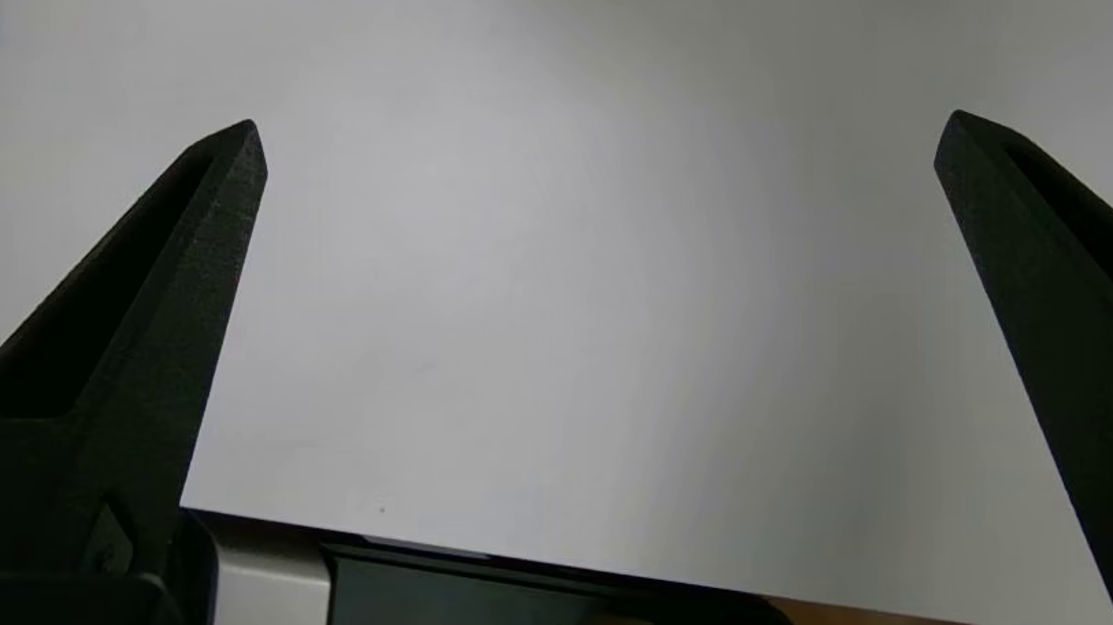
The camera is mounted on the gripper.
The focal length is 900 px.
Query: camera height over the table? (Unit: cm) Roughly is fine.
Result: 28
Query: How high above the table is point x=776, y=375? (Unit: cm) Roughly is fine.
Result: 0
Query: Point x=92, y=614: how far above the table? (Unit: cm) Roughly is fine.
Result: 23
